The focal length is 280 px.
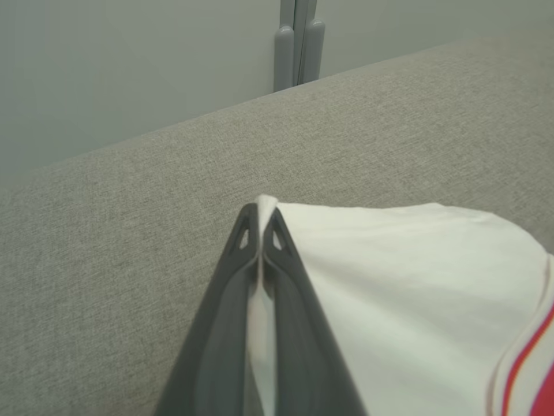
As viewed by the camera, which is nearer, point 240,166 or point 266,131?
point 240,166

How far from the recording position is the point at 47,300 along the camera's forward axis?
0.13 m

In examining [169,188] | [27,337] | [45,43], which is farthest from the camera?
[45,43]

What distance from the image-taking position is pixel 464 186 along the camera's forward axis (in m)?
0.18

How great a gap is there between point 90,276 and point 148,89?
451 mm

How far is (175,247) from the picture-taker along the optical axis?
0.15 metres

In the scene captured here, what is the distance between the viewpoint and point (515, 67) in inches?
10.43

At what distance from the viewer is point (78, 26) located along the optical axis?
363mm

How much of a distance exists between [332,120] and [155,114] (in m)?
0.44

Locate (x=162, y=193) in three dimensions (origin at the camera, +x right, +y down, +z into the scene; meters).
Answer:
(-0.071, -0.009, 0.169)

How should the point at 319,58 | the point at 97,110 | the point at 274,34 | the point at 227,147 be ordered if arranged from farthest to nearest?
the point at 319,58
the point at 274,34
the point at 97,110
the point at 227,147

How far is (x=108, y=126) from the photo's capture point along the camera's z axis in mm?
505

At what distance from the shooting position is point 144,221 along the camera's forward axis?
0.514 ft

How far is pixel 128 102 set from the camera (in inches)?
19.18

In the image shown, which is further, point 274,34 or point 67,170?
point 274,34

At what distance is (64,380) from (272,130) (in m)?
0.18

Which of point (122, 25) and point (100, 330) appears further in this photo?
point (122, 25)

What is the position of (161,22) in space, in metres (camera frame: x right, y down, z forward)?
(-0.179, -0.290, 0.412)

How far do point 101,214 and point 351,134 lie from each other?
172 millimetres

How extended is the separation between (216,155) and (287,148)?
49mm

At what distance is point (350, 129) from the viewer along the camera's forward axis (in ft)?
0.68

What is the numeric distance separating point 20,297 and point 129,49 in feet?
1.41

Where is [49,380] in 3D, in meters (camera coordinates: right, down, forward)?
(-0.100, 0.077, 0.113)
